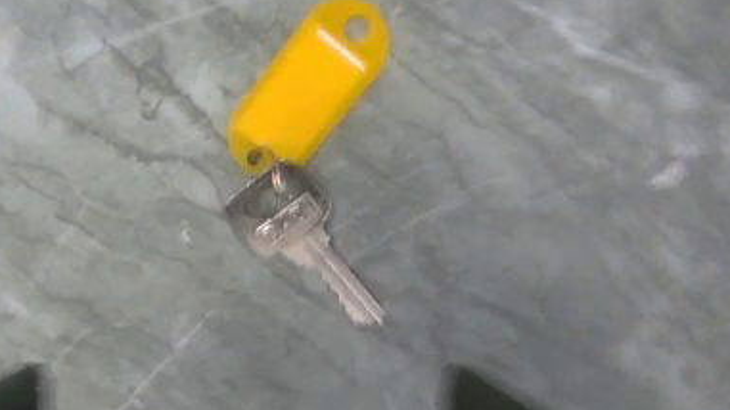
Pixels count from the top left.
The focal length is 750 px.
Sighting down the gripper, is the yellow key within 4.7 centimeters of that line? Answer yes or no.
Yes

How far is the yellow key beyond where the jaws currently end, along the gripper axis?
Approximately 7.5 centimeters

